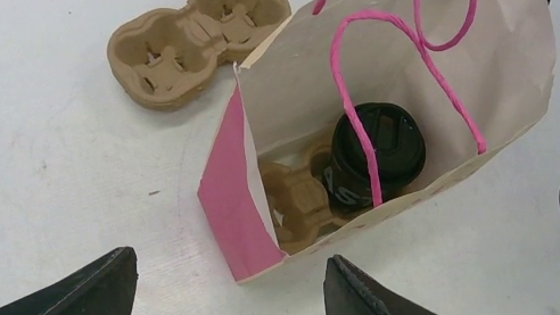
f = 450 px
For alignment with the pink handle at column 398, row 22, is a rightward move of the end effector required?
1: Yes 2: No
1
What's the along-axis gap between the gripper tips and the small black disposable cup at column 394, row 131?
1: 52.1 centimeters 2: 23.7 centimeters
2
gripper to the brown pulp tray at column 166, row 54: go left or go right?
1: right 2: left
2
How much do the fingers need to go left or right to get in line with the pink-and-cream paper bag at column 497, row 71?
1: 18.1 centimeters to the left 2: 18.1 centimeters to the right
2
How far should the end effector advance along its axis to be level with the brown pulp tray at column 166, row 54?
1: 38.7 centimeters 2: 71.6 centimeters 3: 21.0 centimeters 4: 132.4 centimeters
1
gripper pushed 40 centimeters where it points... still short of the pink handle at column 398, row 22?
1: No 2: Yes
1
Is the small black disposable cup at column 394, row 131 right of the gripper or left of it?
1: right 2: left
1
